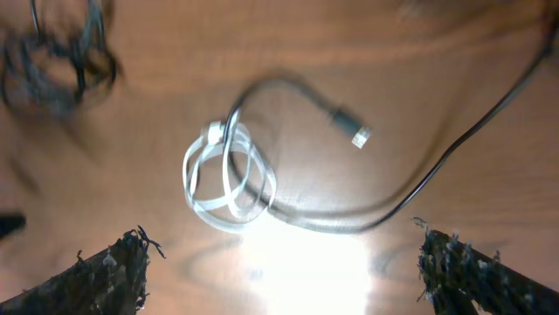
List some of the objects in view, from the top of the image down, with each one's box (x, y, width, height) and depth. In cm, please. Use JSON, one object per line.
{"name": "black tangled cable", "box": [0, 0, 117, 117], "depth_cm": 35.3}
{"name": "black tangled cable", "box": [224, 15, 335, 219], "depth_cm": 28.3}
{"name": "white coiled cable", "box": [183, 111, 94, 123], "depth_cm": 31.7}

